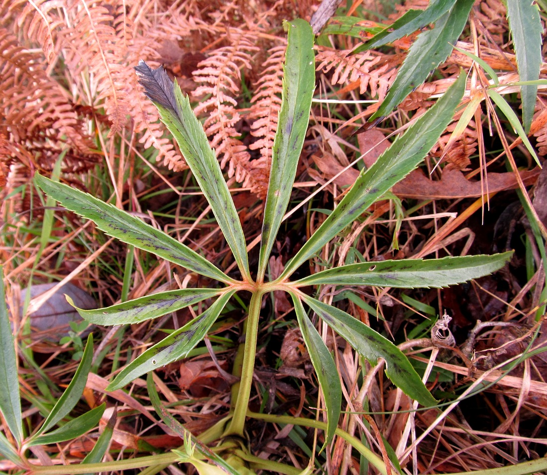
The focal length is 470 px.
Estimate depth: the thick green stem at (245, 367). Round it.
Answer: The thick green stem at (245, 367) is at a depth of 9 inches.
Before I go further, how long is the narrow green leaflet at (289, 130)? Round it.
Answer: The longest measurement of the narrow green leaflet at (289, 130) is around 5 inches.
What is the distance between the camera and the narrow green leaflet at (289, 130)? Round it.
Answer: The narrow green leaflet at (289, 130) sits 9 inches from the camera.
